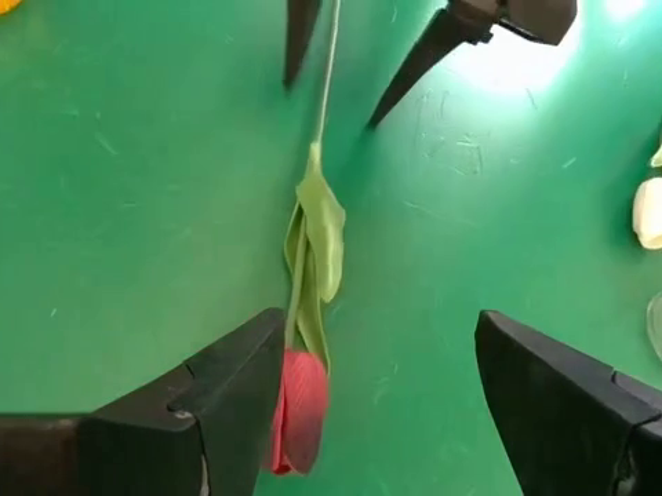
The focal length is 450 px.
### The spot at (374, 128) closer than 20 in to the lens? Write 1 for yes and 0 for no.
1

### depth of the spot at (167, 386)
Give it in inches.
2.6 in

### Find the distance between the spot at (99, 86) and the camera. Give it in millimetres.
239 mm

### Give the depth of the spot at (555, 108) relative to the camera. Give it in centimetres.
31.8 cm

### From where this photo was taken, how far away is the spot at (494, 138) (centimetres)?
29.1 cm

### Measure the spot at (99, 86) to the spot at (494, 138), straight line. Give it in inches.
9.3 in

